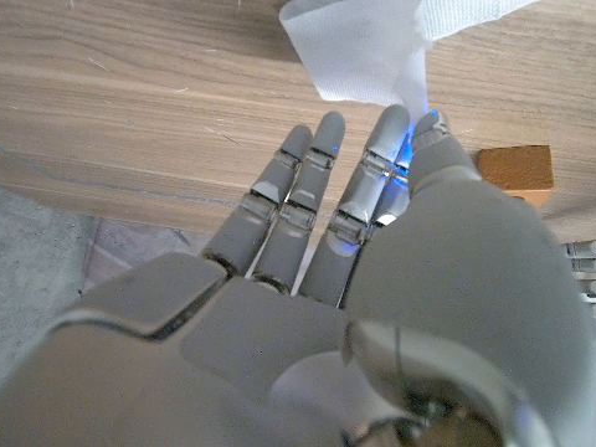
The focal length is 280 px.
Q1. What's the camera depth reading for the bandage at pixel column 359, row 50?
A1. 177 millimeters.

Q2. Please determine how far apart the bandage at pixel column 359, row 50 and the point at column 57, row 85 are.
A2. 281 millimeters.

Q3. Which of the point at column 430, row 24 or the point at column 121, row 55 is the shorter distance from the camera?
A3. The point at column 430, row 24.

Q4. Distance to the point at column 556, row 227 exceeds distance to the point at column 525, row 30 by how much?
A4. 216 millimeters.

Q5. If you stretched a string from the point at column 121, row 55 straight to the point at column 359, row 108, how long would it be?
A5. 188 millimeters.

